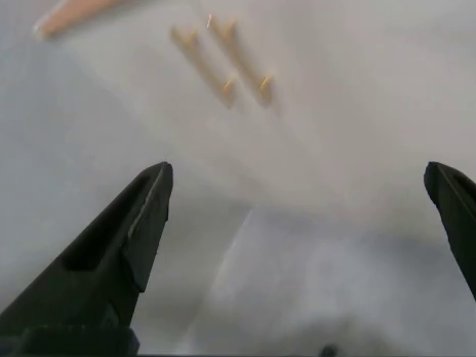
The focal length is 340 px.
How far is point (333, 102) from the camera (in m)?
0.468
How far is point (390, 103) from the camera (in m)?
0.422
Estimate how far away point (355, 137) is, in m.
0.518
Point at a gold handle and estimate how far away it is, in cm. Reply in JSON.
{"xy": [188, 42], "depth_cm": 50.1}
